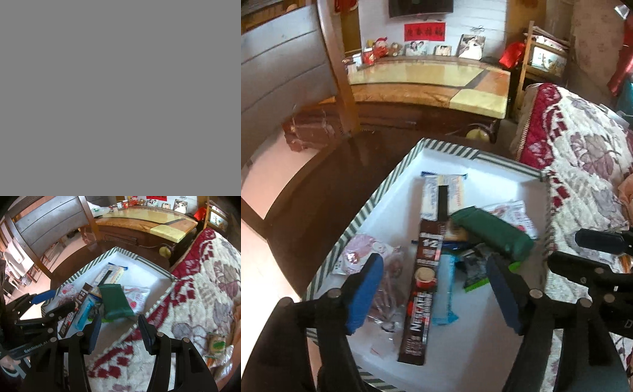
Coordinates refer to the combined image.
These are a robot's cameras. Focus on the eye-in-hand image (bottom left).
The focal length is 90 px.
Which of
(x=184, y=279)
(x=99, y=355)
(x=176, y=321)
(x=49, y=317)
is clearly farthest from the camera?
(x=184, y=279)

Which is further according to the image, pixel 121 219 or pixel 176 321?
pixel 121 219

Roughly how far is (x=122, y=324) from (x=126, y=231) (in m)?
0.620

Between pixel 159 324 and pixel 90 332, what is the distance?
15.4 cm

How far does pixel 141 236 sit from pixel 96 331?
1.968 feet

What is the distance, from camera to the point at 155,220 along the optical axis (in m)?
0.466

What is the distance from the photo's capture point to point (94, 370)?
155mm

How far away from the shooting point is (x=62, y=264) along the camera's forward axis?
15.19 inches

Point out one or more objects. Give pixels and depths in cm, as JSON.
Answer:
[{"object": "blanket", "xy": [195, 289], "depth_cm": 20.1}]

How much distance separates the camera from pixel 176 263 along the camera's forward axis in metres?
0.293

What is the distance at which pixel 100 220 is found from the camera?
2.205ft

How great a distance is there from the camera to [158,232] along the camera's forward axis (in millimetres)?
361

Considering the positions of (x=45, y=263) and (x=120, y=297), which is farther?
(x=45, y=263)

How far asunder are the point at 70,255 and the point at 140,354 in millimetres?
1615

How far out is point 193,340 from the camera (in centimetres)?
14.2

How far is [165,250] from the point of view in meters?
0.426

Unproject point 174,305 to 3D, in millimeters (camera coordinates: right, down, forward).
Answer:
(135, 26, 199)

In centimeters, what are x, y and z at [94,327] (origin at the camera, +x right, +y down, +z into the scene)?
(-2.5, 3.3, 9.0)
